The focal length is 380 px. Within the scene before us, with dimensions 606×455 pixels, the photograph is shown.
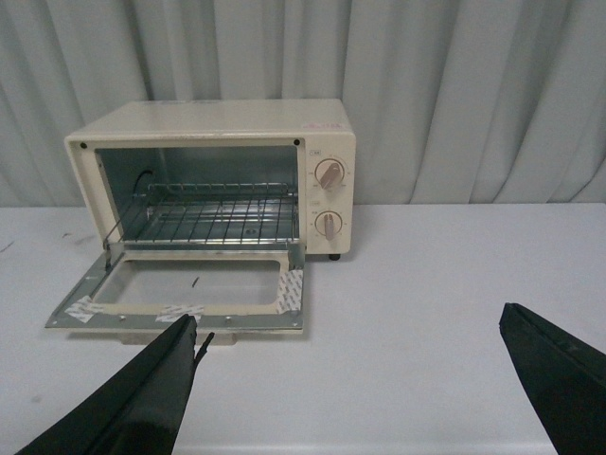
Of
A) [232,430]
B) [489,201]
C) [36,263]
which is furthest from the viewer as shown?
[489,201]

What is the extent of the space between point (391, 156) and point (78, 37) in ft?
1.699

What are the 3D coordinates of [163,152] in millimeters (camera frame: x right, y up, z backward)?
(-234, 133, -628)

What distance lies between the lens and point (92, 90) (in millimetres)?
588

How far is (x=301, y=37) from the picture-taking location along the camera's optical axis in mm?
551

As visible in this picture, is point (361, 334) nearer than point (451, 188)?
Yes

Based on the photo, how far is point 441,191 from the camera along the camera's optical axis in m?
0.684

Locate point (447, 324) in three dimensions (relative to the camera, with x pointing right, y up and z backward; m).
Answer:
(0.175, -0.113, -0.457)

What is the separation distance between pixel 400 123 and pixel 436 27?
5.74 inches

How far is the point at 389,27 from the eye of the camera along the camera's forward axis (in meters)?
0.539

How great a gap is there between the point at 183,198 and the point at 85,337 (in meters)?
0.289

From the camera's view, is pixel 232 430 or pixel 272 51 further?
pixel 272 51

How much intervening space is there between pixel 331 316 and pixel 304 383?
0.104 metres

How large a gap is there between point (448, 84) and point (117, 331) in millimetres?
568

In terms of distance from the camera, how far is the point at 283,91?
592mm

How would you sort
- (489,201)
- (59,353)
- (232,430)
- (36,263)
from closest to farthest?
(232,430), (59,353), (36,263), (489,201)

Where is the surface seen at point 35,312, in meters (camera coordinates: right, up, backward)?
(-0.337, -0.101, -0.470)

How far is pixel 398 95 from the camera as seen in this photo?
60.0cm

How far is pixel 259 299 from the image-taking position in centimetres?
48.8

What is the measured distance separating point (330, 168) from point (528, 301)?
0.316m

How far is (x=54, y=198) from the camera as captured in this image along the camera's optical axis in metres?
0.719

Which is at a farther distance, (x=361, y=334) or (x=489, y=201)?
(x=489, y=201)

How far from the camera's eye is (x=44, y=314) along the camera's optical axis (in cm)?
46.8
